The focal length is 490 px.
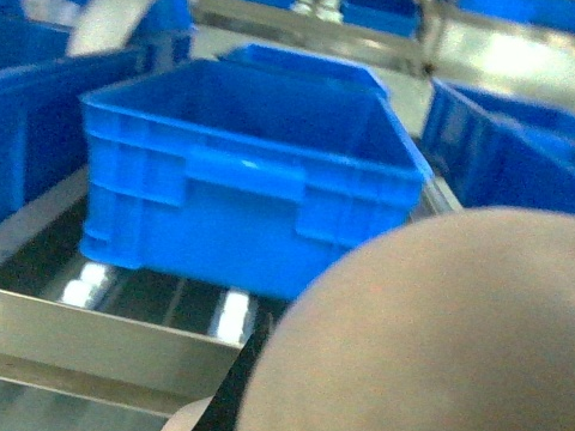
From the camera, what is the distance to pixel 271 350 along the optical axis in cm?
8.5

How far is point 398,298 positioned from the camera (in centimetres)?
7.2

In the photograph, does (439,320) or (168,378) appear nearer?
(439,320)

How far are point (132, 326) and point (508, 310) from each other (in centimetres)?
37.8

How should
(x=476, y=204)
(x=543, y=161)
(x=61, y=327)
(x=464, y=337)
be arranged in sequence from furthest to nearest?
1. (x=476, y=204)
2. (x=543, y=161)
3. (x=61, y=327)
4. (x=464, y=337)

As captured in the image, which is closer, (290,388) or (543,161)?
(290,388)

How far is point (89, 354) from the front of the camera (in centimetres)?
41.6

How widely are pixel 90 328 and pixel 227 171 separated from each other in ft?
0.580

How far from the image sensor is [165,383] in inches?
16.46

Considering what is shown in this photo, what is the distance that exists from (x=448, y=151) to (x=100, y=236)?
0.807m

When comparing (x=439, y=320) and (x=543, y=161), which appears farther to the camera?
(x=543, y=161)

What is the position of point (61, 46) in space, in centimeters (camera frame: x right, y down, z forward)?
(-37.6, -28.3, 79.0)

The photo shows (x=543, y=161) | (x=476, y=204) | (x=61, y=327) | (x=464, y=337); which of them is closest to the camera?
(x=464, y=337)

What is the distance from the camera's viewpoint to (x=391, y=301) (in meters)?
0.072

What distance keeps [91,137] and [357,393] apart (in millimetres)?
427

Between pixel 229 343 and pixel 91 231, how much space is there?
0.188 metres

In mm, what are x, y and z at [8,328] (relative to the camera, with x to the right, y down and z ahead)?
(-243, 99, 414)

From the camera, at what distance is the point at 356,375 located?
0.068m

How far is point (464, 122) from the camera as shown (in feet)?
3.188

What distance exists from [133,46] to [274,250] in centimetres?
49.5

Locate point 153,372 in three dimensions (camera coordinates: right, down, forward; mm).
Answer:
(-116, 137, 415)

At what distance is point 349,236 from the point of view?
0.452 meters

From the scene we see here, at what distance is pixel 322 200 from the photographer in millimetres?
439
